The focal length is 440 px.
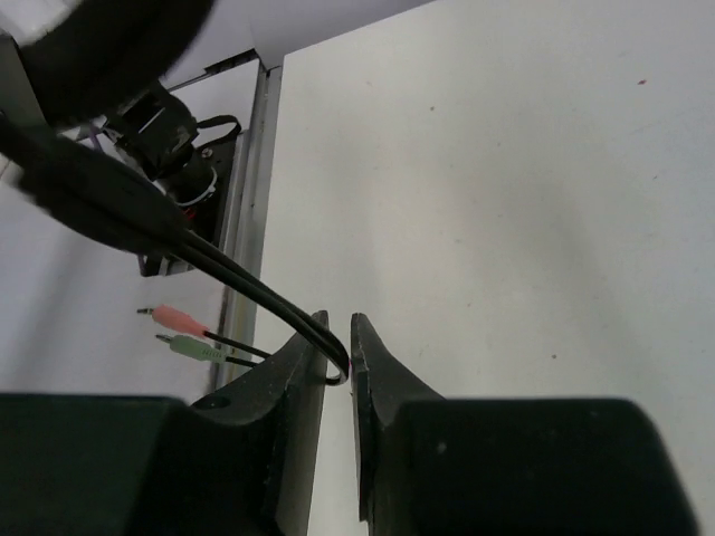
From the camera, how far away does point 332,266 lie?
0.433 m

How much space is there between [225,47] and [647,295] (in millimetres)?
719

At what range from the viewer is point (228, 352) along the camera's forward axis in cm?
42.0

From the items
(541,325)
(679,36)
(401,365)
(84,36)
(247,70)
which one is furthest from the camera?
(247,70)

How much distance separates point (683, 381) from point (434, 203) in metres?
0.247

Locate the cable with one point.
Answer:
(240, 285)

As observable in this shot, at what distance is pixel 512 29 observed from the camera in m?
0.547

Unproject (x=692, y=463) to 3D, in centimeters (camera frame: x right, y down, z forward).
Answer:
(19.9, 11.3, 25.7)

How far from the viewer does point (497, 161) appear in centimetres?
43.6

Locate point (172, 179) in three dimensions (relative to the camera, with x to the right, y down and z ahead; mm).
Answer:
(-216, -111, 508)

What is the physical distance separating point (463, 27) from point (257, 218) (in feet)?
1.247

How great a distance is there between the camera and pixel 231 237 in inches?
20.23

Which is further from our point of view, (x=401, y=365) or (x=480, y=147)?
(x=480, y=147)

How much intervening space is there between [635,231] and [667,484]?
377 millimetres

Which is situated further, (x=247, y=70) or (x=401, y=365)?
(x=247, y=70)

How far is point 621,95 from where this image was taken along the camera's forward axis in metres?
0.430

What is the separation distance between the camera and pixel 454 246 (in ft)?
1.305

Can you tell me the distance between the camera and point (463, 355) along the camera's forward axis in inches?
13.39
